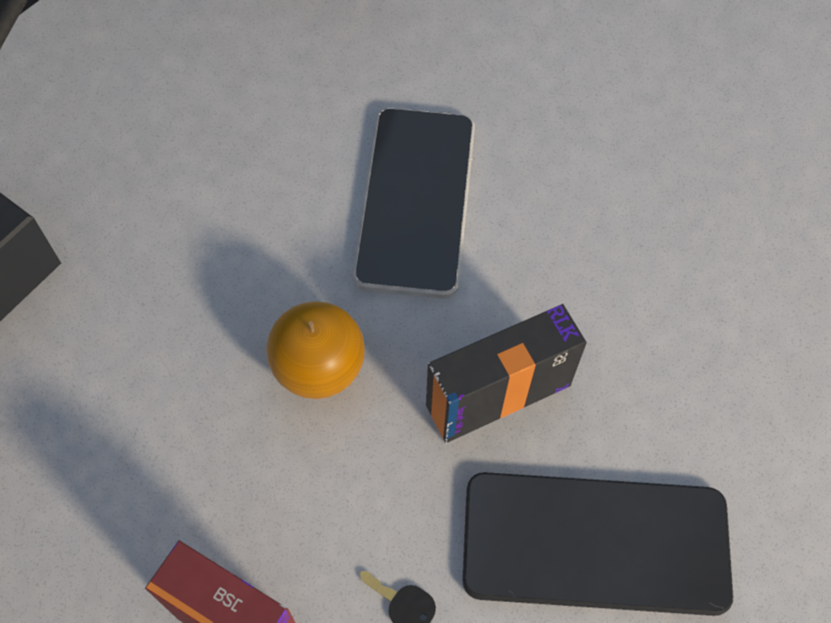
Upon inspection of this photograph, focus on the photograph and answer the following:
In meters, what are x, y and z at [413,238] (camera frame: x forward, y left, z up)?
(0.702, 0.001, 0.049)

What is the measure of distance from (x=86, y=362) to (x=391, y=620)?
253 millimetres

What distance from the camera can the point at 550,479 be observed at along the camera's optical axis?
2.063 ft

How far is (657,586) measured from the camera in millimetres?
601

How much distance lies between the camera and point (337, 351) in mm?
619

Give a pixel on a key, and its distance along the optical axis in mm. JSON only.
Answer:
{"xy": [404, 601], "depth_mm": 601}

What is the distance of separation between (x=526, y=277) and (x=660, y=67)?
0.207 meters

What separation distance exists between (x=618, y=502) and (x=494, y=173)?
0.811 ft

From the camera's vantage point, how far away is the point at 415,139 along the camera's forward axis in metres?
0.737

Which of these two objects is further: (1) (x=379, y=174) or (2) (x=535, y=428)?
(1) (x=379, y=174)

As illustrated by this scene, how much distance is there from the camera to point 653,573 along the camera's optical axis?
60.4cm

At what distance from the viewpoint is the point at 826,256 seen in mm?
708

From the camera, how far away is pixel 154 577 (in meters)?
0.522

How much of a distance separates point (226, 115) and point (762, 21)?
1.344 ft

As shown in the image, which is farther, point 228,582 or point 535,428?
point 535,428

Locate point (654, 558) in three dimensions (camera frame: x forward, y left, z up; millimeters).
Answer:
(608, -138, -143)

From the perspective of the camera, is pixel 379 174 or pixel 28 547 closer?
pixel 28 547

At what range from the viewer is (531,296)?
0.693 m
